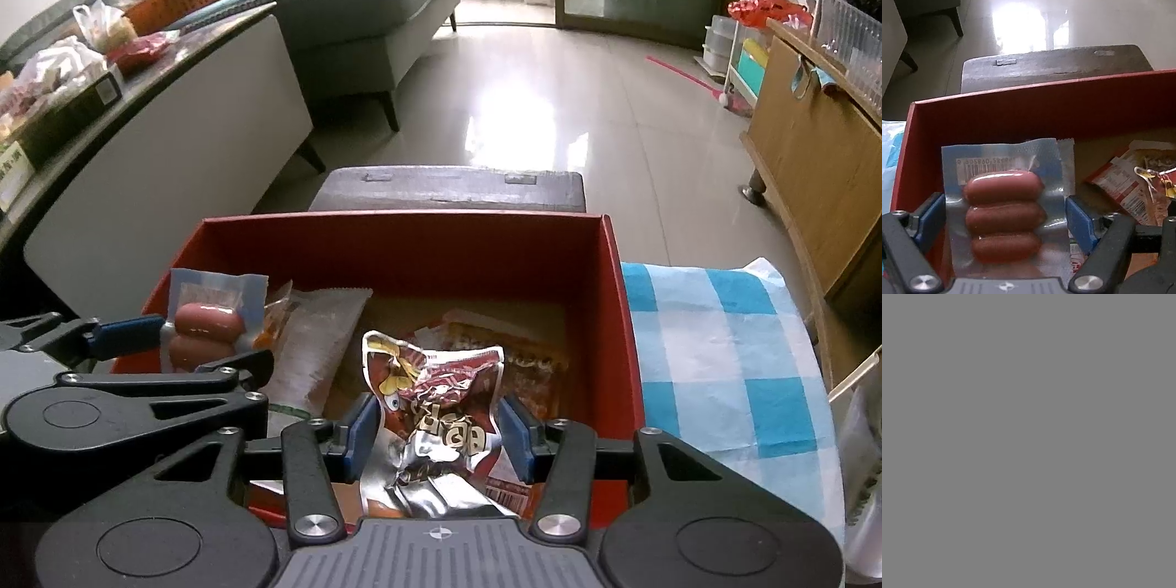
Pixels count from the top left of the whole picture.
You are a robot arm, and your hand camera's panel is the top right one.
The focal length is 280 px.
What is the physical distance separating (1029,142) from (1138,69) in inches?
11.04

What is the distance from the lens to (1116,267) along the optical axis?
7.0 centimetres

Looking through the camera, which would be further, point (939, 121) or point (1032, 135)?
point (1032, 135)

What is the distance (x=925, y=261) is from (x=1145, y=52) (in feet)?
2.826

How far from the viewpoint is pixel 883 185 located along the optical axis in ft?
0.803

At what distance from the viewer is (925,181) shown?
0.686ft

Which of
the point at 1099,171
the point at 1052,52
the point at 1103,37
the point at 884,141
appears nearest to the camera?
the point at 1099,171

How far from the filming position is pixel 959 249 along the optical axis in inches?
5.54

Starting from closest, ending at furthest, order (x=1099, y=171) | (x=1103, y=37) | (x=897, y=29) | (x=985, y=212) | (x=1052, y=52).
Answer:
1. (x=985, y=212)
2. (x=1099, y=171)
3. (x=1052, y=52)
4. (x=897, y=29)
5. (x=1103, y=37)

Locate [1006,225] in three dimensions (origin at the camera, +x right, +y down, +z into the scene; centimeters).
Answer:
(-1.1, 4.0, 13.9)

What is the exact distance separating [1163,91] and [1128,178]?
0.089 meters

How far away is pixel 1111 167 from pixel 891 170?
0.210 m

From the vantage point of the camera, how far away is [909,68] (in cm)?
77.3

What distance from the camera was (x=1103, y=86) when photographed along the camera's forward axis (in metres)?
0.227

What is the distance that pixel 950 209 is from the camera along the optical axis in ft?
0.471

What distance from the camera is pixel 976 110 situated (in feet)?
0.743

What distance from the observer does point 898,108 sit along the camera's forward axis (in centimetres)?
67.3

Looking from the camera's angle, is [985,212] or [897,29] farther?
[897,29]

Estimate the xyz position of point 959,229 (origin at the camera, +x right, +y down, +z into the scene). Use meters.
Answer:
(-0.036, 0.044, 0.142)

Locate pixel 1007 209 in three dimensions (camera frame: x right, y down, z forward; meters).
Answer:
(-0.011, 0.032, 0.140)

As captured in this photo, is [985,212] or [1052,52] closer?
[985,212]

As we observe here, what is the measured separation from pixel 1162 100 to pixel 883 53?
0.581m

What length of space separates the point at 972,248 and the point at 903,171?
76 millimetres
